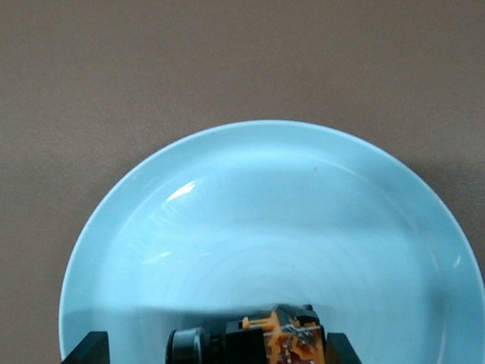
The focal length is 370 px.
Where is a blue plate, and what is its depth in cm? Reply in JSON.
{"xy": [258, 214], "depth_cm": 16.8}
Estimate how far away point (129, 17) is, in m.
0.168
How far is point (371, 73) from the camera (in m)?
0.166
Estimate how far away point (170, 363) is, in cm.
15.1
